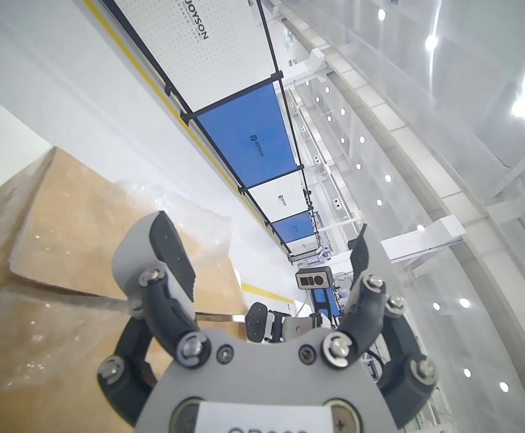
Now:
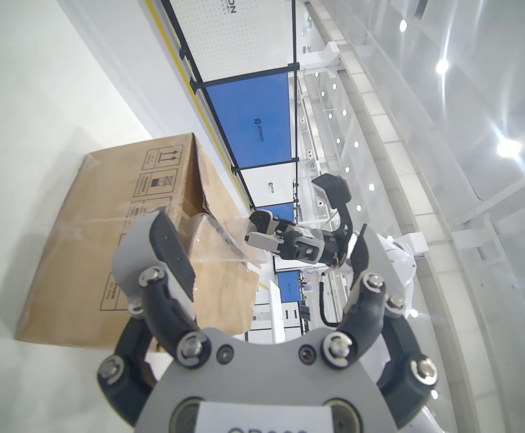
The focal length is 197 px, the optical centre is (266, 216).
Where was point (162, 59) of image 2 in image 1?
[147, 99]
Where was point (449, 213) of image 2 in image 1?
[478, 188]
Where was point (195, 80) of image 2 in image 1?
[185, 112]
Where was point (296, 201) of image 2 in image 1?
[311, 208]
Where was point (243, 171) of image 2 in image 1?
[250, 190]
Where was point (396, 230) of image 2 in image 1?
[425, 218]
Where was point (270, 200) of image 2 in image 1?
[284, 213]
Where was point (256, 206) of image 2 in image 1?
[272, 221]
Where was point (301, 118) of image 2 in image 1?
[301, 127]
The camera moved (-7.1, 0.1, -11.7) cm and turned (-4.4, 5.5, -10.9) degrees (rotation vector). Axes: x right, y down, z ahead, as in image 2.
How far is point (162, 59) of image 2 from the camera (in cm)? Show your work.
In image 1: (147, 99)
Lens distortion: too large to triangulate
Estimated depth ≈ 151.7 cm
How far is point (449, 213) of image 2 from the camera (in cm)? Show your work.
In image 1: (478, 188)
Lens distortion: too large to triangulate
Estimated depth ≈ 461.1 cm
